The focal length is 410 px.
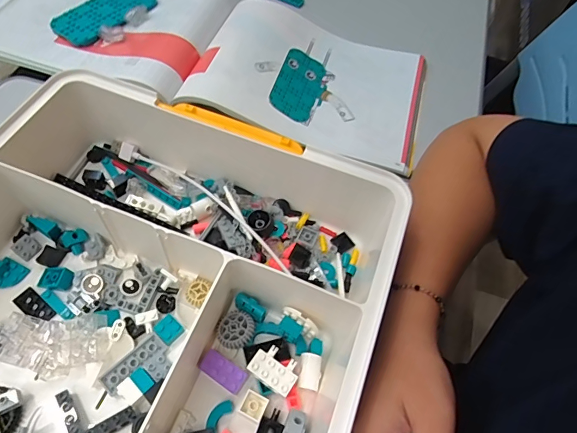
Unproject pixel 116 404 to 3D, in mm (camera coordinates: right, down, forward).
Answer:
(-118, 129, 270)

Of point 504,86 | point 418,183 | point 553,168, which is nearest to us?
point 553,168

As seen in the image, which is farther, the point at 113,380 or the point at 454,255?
the point at 454,255

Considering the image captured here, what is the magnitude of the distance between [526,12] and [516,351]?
1270mm

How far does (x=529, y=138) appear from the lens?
332 mm

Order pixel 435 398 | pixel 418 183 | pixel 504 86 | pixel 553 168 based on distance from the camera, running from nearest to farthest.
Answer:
pixel 435 398, pixel 553 168, pixel 418 183, pixel 504 86

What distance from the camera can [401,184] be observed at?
30.4cm

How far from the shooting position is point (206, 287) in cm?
30.4

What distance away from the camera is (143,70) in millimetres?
430

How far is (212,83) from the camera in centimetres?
42.5

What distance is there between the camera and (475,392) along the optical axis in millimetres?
290

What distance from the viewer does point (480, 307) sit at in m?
1.087

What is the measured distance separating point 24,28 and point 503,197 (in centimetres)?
54.1

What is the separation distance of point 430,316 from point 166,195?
0.234 m

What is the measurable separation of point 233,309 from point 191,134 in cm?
14.6

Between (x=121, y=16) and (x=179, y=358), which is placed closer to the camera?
(x=179, y=358)

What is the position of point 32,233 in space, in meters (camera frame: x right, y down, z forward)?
(-0.211, 0.014, 0.324)

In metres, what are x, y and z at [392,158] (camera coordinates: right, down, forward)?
(0.105, -0.059, 0.427)

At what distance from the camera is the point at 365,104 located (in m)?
0.468

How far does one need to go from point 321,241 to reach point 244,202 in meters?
0.075

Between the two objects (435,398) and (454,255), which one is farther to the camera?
(454,255)

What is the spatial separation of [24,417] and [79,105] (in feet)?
0.805

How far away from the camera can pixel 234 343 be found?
287 mm
